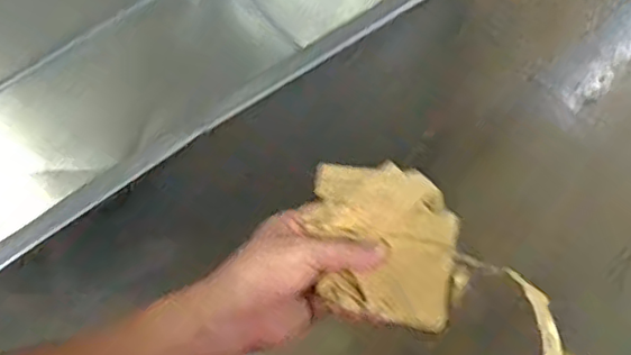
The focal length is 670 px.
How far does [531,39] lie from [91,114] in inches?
44.17

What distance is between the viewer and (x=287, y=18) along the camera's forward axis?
158.0 centimetres

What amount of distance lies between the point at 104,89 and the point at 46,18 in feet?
1.454

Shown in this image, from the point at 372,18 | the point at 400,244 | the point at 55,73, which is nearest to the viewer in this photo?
the point at 400,244

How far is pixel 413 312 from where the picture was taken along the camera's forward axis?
1.554ft

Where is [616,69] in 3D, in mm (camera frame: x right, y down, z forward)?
(767, -275, 1701)

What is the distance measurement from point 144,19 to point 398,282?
50.96 inches

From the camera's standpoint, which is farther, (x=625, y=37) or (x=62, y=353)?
(x=625, y=37)

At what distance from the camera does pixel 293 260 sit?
1.523 ft

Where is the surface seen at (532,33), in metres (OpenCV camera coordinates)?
(0.565, -0.375, 1.740)

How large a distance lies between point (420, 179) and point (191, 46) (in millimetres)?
1185

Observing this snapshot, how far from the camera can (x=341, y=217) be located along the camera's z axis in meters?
0.514

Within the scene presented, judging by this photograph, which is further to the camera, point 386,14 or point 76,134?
point 76,134

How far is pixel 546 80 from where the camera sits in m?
1.651

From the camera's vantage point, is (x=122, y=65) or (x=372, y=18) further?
(x=122, y=65)

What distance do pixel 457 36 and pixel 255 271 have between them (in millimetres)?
1302

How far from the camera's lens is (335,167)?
532mm

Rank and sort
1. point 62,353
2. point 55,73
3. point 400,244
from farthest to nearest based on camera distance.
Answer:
point 55,73 → point 400,244 → point 62,353

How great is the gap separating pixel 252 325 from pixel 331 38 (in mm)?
343

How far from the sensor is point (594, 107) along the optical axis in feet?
5.597

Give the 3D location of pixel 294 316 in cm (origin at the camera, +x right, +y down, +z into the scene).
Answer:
(-1.5, 10.0, 48.2)

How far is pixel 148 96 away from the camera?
160.4cm

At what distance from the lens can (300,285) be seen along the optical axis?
1.550ft
